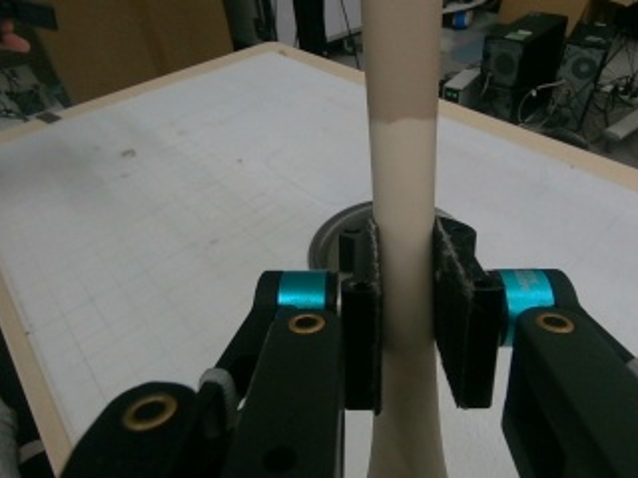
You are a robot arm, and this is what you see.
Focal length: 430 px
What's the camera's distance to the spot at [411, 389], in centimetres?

10.6

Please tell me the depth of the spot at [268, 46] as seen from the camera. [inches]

34.9

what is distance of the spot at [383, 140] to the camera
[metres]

0.086

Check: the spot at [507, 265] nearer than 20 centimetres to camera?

No

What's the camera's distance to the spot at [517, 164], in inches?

18.2

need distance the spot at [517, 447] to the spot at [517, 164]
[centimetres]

45.3

